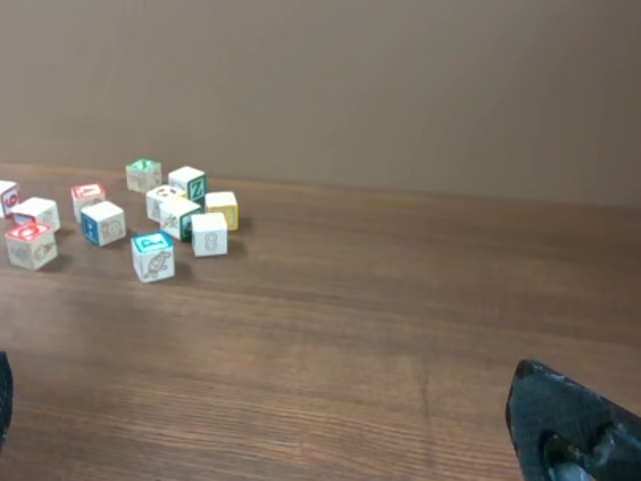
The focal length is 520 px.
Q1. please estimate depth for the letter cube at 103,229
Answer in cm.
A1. Approximately 48.2 centimetres

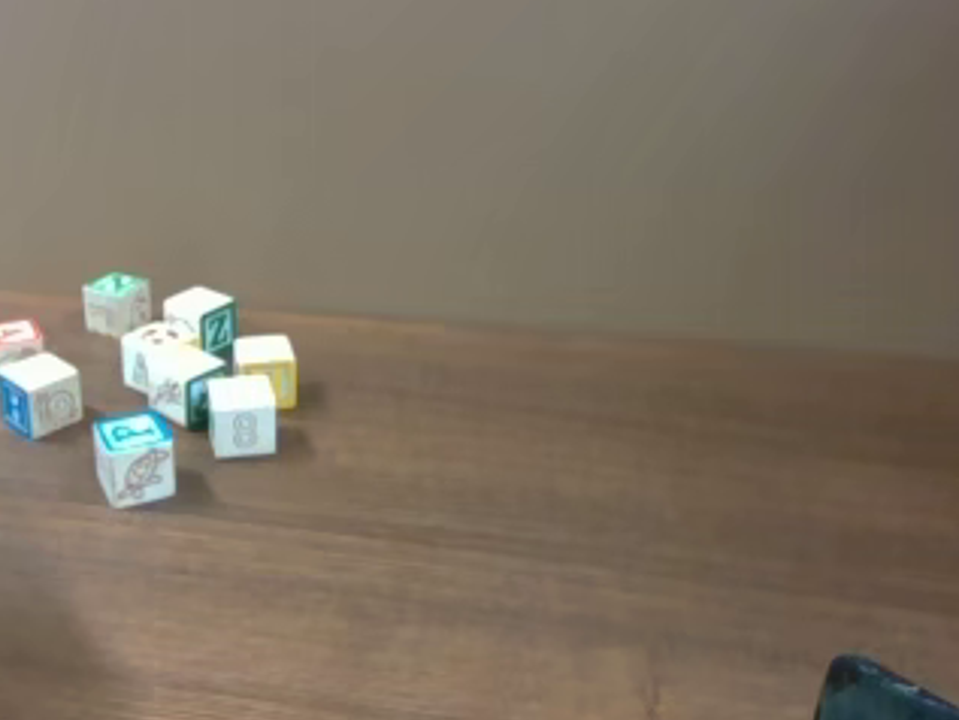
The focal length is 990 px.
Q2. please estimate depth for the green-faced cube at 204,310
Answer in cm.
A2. Approximately 55.4 centimetres

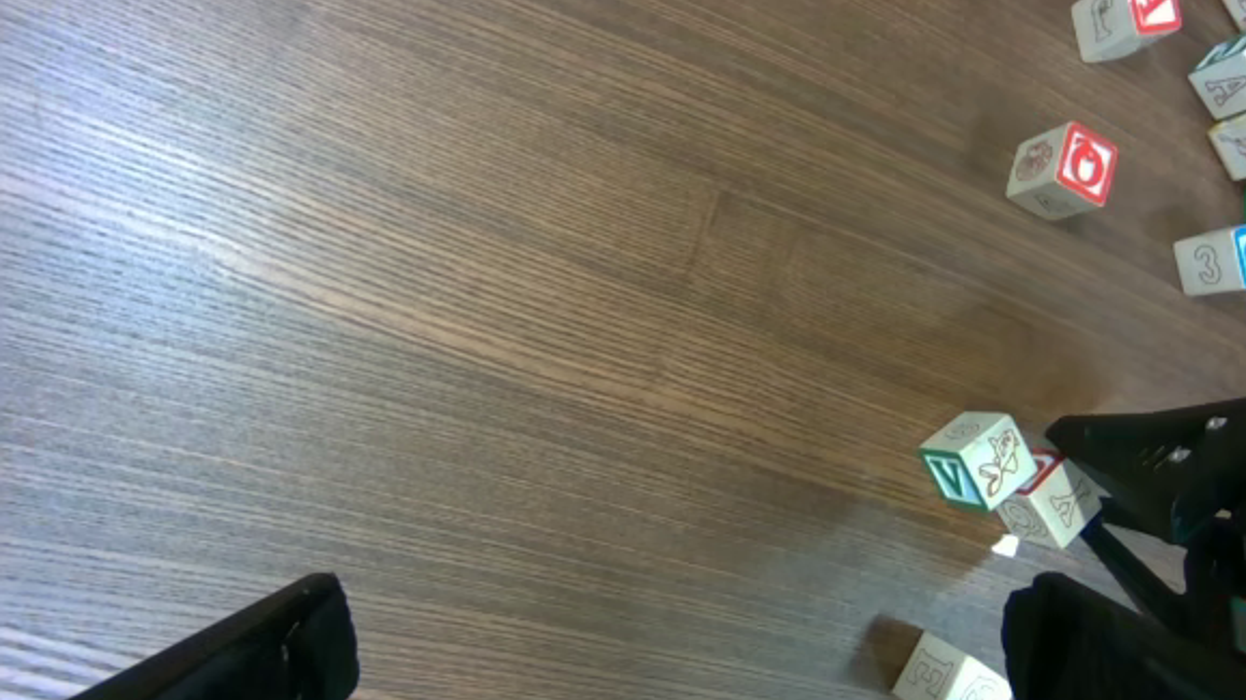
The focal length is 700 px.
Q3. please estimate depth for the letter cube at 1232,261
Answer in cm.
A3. Approximately 33.8 centimetres

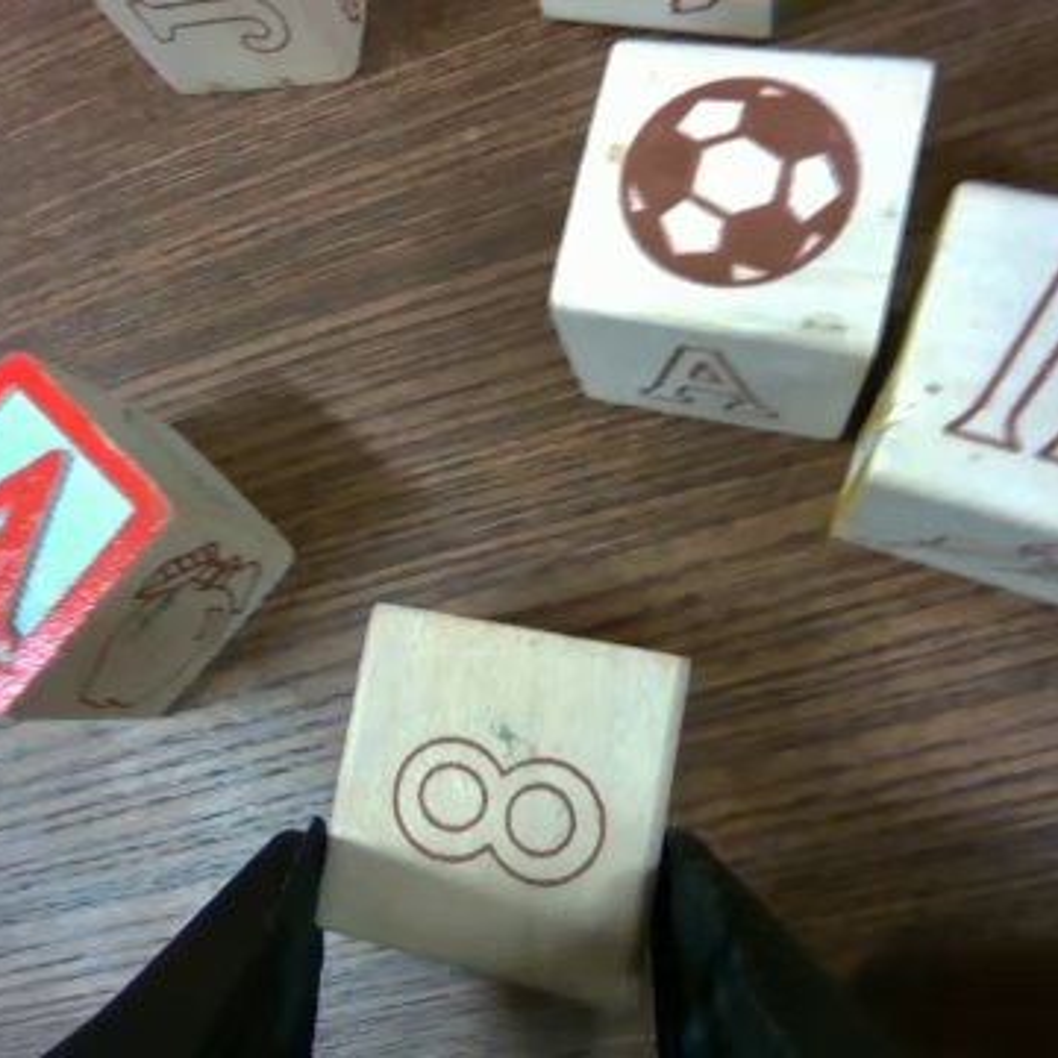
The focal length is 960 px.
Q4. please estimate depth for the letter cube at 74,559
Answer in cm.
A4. Approximately 9.9 centimetres

